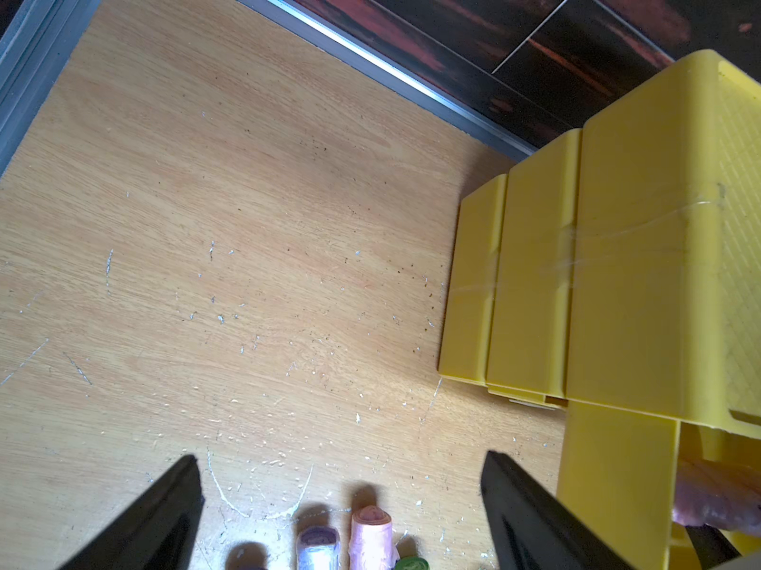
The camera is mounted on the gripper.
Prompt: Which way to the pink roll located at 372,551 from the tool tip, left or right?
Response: right

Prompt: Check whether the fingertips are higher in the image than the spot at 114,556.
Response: yes

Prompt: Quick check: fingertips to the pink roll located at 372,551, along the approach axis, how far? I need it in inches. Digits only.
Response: 3.6

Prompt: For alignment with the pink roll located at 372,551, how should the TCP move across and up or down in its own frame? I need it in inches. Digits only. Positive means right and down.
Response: [1.2, 9.3]

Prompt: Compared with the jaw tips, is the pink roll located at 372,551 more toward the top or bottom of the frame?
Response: bottom

